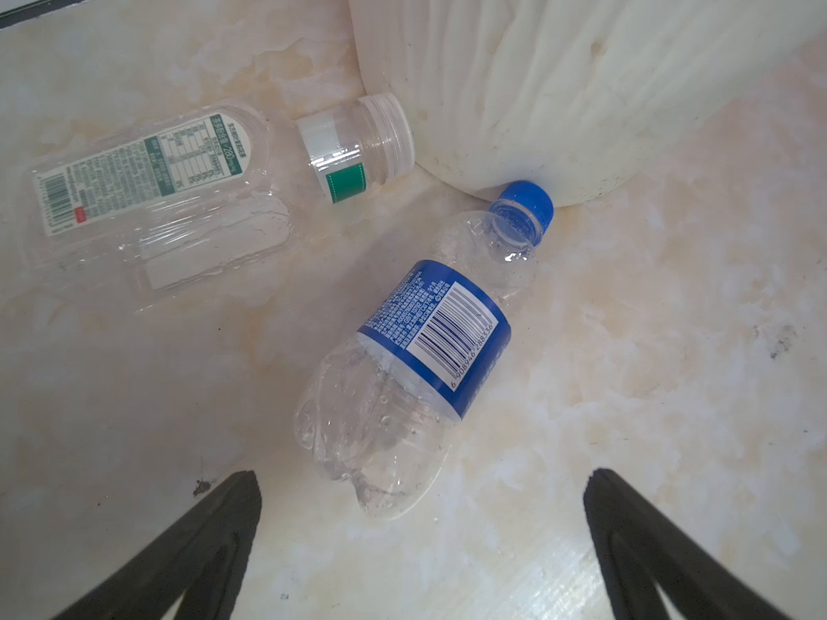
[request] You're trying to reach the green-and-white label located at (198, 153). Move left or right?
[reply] left
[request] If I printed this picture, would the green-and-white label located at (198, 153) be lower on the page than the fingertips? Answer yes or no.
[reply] No.
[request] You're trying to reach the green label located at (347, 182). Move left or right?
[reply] left
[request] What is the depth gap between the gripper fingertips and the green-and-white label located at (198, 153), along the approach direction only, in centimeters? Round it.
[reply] 9
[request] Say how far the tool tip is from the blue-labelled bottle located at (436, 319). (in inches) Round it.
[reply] 2
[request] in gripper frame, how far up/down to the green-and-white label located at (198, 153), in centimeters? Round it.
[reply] 7 up
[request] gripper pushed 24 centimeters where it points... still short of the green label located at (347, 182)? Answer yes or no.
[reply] No.
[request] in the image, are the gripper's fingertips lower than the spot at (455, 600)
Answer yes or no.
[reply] No.
